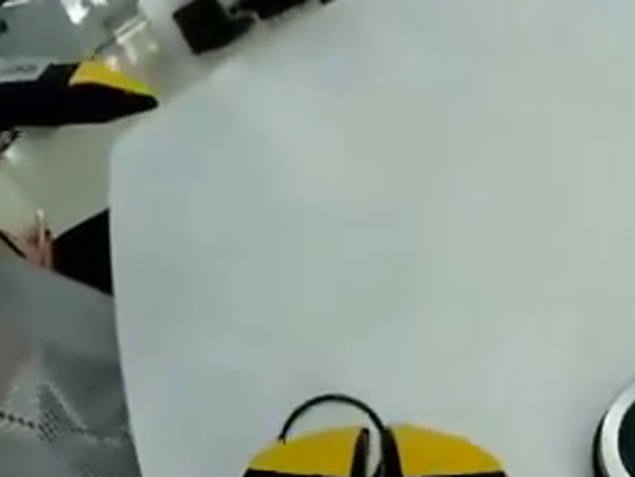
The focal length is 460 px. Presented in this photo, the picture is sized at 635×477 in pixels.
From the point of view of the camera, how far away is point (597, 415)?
115 millimetres

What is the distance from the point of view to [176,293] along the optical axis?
0.815 feet

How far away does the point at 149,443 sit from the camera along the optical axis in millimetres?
185

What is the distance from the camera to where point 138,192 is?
365 millimetres

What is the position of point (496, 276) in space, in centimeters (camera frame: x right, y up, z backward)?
(7.0, -1.6, -16.8)

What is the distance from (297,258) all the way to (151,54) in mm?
4795

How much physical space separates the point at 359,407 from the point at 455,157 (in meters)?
0.136

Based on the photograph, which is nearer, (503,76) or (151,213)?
(503,76)

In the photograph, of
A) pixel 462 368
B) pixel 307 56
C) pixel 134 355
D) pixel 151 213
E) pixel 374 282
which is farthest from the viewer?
pixel 307 56

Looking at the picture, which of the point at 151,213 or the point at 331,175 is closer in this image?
the point at 331,175

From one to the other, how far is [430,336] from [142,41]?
199.28 inches

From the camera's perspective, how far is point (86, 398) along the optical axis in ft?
0.750

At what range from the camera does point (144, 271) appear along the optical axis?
27.9 cm

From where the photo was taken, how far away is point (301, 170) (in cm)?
27.6

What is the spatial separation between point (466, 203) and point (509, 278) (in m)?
0.048

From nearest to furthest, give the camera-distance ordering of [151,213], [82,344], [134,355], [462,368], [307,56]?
[462,368] → [134,355] → [82,344] → [151,213] → [307,56]

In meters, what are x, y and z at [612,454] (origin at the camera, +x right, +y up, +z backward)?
(0.075, -0.059, -0.091)

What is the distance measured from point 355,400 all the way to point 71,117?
18.5cm

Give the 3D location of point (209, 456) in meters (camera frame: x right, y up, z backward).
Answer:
(-0.046, -0.090, -0.169)

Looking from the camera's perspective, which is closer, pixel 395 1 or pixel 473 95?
pixel 473 95

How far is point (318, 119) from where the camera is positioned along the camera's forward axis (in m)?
0.312

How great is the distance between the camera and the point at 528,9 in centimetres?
30.6

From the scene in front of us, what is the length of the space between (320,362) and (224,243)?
109 millimetres
